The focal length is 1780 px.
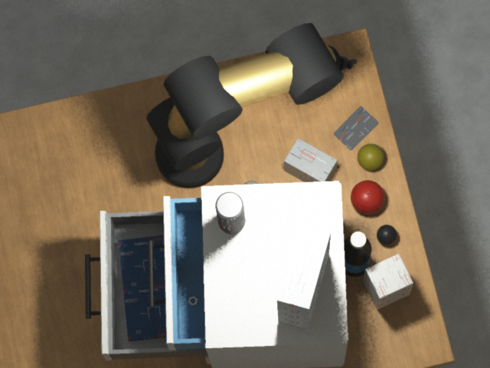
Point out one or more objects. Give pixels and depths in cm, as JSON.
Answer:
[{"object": "card", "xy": [356, 128], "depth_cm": 376.8}, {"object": "ball", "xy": [387, 234], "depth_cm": 366.9}]

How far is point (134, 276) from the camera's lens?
3572 mm

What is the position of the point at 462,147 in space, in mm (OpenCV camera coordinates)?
(536, -90, 4406)

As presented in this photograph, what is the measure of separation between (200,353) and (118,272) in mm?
242

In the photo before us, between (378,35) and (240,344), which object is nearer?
(240,344)

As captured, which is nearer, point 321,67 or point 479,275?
point 321,67

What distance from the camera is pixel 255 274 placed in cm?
338.0

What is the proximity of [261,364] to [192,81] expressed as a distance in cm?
60.4

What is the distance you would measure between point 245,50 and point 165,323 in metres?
1.130

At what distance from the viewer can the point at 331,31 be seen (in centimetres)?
448.8

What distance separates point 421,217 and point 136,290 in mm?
1039

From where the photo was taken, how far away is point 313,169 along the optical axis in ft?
12.020

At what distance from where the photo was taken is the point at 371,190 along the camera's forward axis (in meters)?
3.669

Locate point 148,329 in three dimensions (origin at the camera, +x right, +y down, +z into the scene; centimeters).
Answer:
(-19.3, 28.9, 354.6)

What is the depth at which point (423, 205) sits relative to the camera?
4.373 meters

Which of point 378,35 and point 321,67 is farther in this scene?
point 378,35

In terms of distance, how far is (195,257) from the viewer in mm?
3492

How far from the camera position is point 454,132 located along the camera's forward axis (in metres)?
4.415
